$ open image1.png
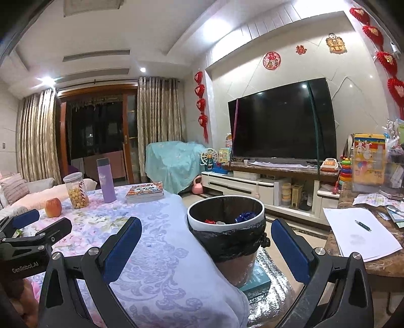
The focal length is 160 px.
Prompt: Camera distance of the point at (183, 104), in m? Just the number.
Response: 3.02

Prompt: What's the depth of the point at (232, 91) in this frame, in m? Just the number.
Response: 1.92

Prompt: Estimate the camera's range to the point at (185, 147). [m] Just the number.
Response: 2.39

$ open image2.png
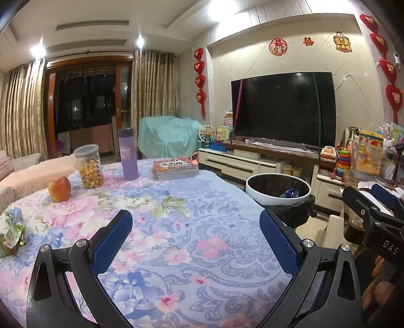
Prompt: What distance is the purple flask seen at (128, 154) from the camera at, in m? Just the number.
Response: 0.53

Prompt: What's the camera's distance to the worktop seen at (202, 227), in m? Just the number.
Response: 0.29

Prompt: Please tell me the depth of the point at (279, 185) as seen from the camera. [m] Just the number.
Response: 0.48

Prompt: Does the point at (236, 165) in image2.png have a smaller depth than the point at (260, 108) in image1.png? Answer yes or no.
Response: No.

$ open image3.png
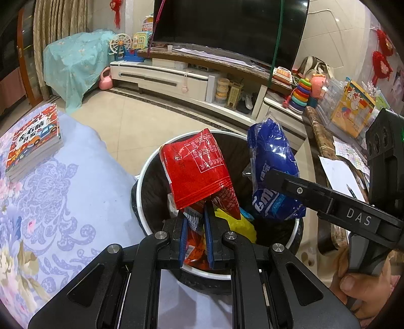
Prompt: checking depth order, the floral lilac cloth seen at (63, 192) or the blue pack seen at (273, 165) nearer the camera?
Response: blue pack

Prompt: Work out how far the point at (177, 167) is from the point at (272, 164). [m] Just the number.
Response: 0.07

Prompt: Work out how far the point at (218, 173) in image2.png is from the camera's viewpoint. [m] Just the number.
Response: 1.95

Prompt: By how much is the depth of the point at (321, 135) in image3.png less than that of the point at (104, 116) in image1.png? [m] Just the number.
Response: 2.49

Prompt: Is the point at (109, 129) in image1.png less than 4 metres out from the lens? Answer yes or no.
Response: Yes.

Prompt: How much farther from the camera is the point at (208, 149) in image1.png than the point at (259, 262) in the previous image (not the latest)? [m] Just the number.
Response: 2.03

